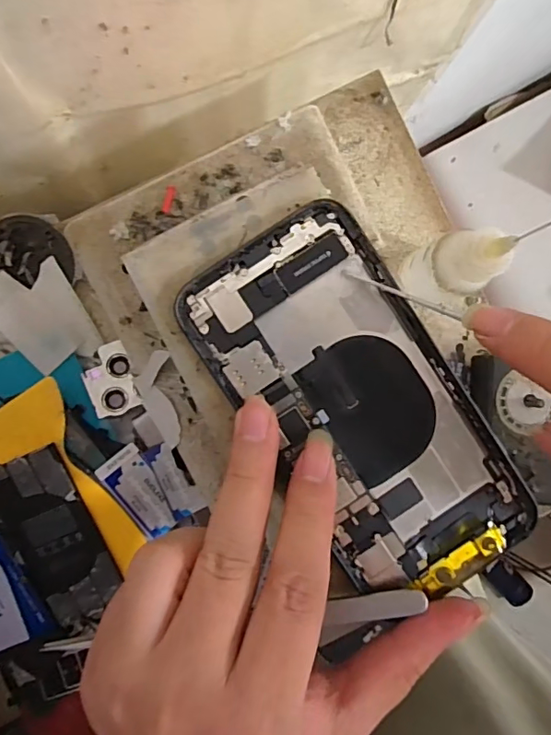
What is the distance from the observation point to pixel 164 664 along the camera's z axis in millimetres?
156

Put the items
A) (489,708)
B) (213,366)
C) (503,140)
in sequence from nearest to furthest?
(213,366) < (489,708) < (503,140)

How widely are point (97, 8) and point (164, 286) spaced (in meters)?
0.169

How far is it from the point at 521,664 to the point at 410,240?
0.285 metres

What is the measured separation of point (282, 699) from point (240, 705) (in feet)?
0.041

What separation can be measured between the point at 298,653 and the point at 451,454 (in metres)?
0.092

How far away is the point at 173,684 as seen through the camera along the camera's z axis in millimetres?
152

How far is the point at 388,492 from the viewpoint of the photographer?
0.645 ft

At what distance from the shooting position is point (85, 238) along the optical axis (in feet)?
0.801

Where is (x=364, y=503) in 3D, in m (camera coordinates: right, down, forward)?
(0.034, 0.051, 0.193)

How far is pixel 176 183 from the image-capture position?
24.4 cm

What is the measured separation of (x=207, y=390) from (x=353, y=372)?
5.6cm

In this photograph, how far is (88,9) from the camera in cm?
25.7

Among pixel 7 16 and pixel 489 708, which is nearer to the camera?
pixel 7 16

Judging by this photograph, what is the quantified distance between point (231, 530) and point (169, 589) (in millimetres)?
27

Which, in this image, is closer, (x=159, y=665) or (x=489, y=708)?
(x=159, y=665)

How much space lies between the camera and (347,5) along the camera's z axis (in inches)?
13.74

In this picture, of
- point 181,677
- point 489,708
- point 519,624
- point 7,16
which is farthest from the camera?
point 519,624

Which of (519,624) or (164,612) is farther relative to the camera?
(519,624)

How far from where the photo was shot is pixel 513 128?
2.539ft

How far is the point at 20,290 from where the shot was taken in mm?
303

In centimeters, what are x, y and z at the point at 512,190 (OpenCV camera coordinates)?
(36.3, -27.1, 78.8)

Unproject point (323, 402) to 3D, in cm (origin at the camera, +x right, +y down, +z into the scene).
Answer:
(1.8, 1.4, 19.5)
